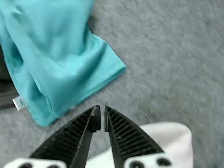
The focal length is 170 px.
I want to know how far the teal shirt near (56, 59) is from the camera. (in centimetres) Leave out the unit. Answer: 21.4
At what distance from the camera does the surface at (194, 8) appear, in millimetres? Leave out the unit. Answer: 295
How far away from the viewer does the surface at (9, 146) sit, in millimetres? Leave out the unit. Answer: 219
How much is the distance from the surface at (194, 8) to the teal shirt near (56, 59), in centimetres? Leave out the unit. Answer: 25.0
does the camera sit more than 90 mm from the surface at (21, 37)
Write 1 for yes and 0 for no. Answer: 1
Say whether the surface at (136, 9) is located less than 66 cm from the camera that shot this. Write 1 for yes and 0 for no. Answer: 1
